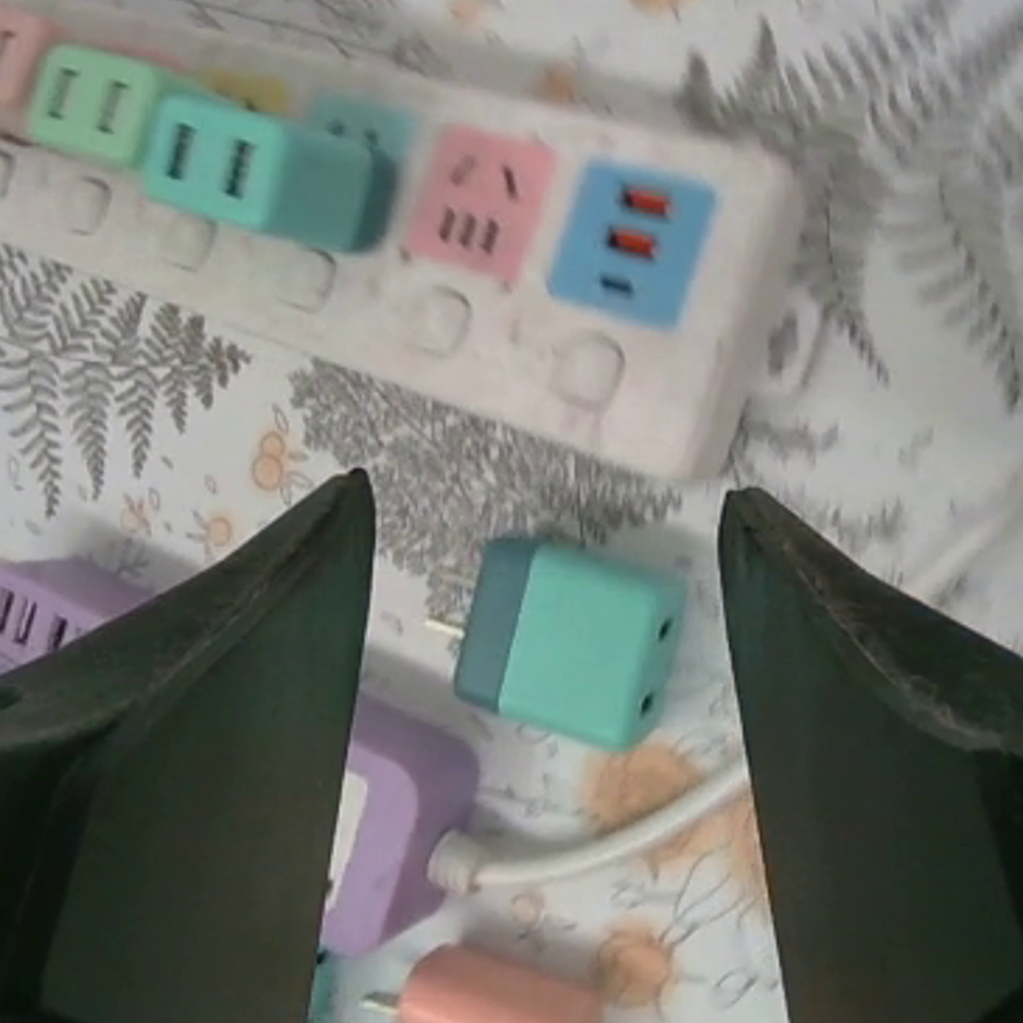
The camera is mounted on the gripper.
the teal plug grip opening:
4.9 centimeters
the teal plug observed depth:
25.2 centimeters
